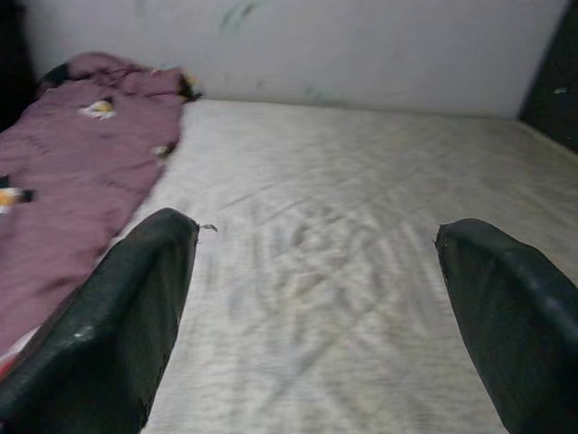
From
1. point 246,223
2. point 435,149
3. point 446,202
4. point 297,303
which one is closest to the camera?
point 297,303

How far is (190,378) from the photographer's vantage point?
1.545ft

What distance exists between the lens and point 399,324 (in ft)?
1.855

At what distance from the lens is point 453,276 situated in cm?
9.5

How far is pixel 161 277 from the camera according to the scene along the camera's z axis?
0.249 feet

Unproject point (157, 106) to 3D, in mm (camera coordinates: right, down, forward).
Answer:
(-413, -337, 1153)

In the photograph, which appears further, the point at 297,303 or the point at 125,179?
the point at 125,179

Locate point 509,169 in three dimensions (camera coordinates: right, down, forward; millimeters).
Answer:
(650, -130, 1078)

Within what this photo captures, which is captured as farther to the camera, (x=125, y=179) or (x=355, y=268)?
(x=125, y=179)

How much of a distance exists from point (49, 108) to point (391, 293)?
3.496 feet

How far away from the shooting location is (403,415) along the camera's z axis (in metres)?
0.450

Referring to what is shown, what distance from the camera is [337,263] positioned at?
0.671 m

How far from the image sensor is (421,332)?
55.6 cm

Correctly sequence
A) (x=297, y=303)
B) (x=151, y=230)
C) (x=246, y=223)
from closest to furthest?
1. (x=151, y=230)
2. (x=297, y=303)
3. (x=246, y=223)

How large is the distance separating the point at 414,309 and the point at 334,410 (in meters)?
0.222

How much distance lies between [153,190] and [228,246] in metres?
0.263

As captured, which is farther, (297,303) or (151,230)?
(297,303)

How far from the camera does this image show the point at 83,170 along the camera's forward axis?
83.2 centimetres

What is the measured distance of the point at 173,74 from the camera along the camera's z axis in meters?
1.237

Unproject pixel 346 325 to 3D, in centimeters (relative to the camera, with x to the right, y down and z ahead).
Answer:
(8.7, 17.0, 55.6)

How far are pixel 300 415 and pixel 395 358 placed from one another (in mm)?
159

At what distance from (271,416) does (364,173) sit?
674 mm

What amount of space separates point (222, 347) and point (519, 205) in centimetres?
79.5
